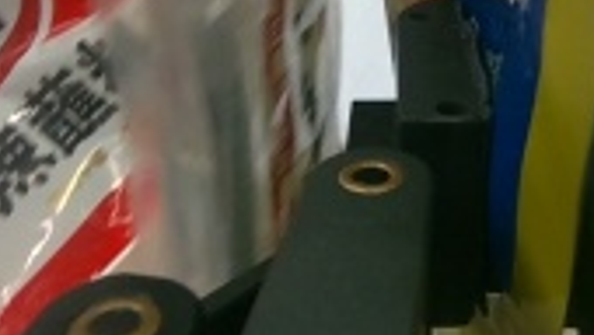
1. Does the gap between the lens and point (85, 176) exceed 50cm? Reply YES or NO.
NO
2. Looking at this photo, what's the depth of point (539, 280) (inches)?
Somewhere near 3.2in.
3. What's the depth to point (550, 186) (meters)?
It's roughly 0.075m from the lens.
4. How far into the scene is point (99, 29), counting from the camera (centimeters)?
That's 29.0cm.
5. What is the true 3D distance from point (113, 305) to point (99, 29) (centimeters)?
The distance is about 23.7cm.
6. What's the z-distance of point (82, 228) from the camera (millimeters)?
Approximately 293mm.
